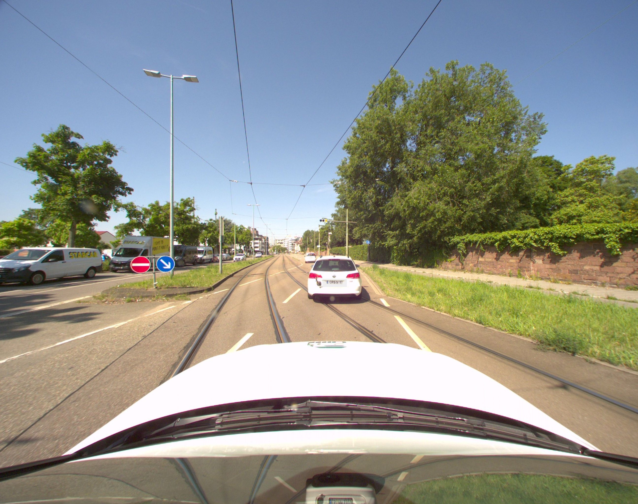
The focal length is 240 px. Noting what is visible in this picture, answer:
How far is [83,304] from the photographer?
23.4ft

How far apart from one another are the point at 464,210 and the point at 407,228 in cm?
479

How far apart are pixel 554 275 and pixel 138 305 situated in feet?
55.0

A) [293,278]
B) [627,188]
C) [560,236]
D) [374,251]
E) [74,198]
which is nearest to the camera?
[560,236]

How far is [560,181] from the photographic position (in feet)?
175

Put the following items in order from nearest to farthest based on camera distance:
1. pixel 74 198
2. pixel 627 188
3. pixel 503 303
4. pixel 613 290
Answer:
pixel 503 303 < pixel 613 290 < pixel 74 198 < pixel 627 188

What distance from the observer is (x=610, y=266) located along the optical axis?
9.21 meters

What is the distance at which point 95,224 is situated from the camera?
19218 millimetres

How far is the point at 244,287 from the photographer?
1118 cm

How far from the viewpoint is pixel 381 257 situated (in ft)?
99.5

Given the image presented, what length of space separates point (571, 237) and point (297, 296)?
1165 cm

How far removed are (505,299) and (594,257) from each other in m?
6.73

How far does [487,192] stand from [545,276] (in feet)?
23.0

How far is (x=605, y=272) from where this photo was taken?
368 inches

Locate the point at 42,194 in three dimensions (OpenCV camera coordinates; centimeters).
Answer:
(-1909, -375, 1622)

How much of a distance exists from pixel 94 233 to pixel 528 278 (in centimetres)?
6836

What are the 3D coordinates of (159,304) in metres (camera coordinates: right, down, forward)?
(-4.88, 1.60, 7.12)

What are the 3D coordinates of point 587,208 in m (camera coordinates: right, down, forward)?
(45.18, -7.10, 40.81)

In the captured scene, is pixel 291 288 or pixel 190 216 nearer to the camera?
pixel 291 288

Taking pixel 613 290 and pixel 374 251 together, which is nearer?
pixel 613 290

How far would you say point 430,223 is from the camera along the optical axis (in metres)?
18.5

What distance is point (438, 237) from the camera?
19083 mm

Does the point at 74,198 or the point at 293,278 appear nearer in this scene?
the point at 293,278
